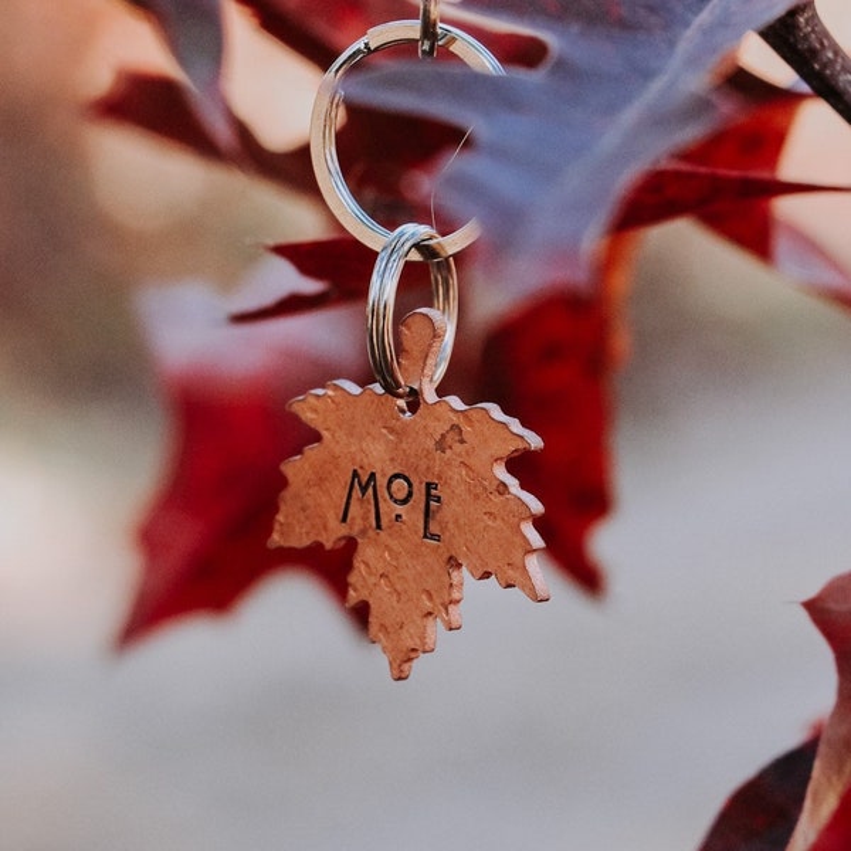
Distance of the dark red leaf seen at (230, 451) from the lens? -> Approximately 25.8 cm.
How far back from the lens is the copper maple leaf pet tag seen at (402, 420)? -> Approximately 19.3 cm.
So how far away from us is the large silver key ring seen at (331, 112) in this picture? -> Approximately 20.1 cm.
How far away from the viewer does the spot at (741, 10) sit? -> Approximately 18.1 cm.
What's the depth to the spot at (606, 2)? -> Approximately 19.6 cm.
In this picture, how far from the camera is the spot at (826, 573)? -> Approximately 22.1 cm.
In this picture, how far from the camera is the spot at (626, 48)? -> Approximately 19.2 cm.
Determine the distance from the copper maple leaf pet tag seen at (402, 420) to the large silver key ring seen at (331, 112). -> Approximately 3.5 cm.
